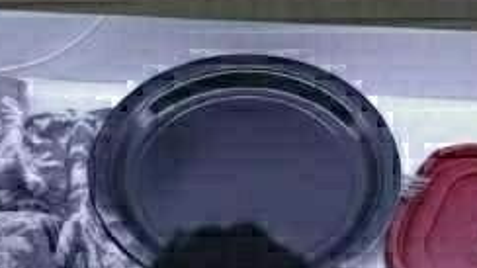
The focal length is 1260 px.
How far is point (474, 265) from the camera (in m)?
0.820
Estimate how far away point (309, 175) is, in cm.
87.3
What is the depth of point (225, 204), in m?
0.857
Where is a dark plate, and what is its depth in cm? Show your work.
Pixel: (245, 161)
Opposite edges: (91, 155), (399, 161)
Span in the image = √((399 - 91)² + (161 - 155)²) = 308 px
True span ≈ 21.3 cm
Depth = focal length · true span / span in the image = 1260 · 21.3 / 308 = 87.1 cm
